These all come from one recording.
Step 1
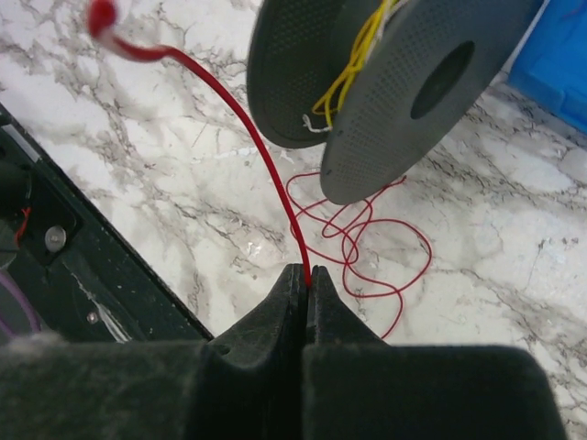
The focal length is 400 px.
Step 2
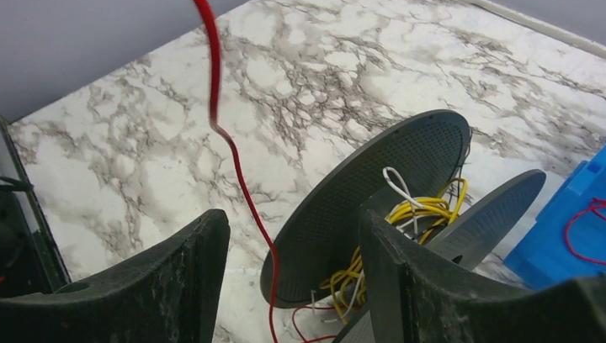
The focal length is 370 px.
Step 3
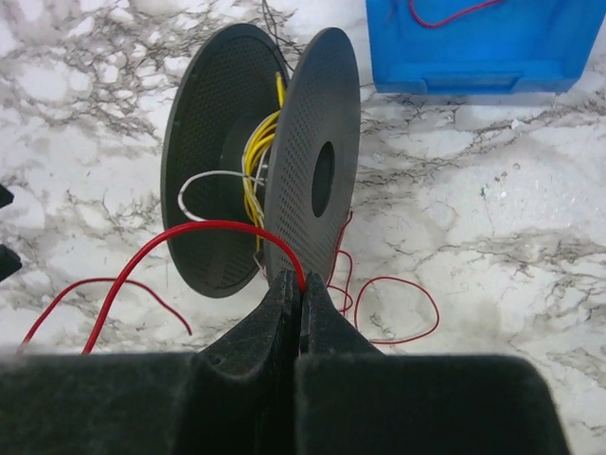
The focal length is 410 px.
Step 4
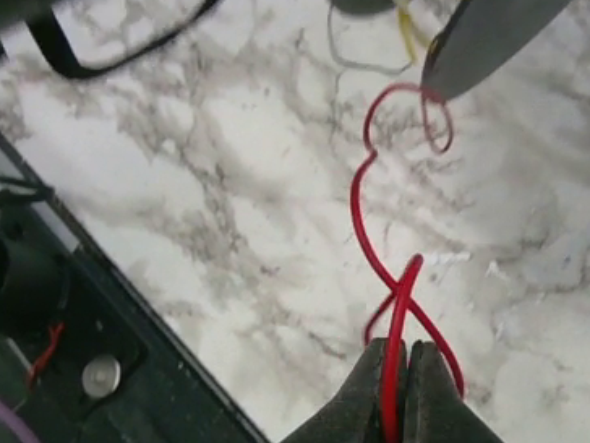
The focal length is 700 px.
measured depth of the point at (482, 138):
455 mm
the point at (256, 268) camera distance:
496 mm
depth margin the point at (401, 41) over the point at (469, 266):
76 mm
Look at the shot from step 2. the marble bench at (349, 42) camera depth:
584 mm
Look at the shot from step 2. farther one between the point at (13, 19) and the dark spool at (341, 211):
the point at (13, 19)
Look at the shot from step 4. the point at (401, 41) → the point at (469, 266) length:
177 mm
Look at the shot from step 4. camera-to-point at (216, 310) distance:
499 mm
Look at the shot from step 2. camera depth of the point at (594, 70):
492 mm
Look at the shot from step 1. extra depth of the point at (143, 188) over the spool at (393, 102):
240 mm
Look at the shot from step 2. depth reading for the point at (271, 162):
457 mm
